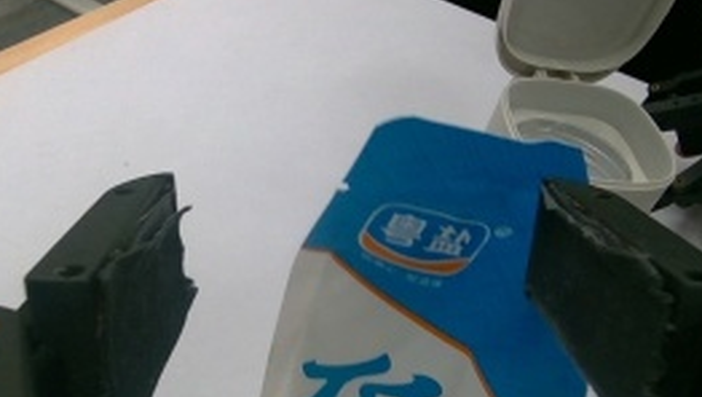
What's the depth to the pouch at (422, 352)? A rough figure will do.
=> 13 centimeters
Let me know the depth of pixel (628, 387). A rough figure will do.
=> 8 centimeters
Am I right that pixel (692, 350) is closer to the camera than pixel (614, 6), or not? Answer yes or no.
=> yes
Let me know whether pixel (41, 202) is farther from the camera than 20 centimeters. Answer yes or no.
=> yes
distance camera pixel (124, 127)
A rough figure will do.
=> 37 centimeters
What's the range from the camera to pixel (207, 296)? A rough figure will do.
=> 29 centimeters
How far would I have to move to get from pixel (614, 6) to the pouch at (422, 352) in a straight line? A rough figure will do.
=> 23 centimeters
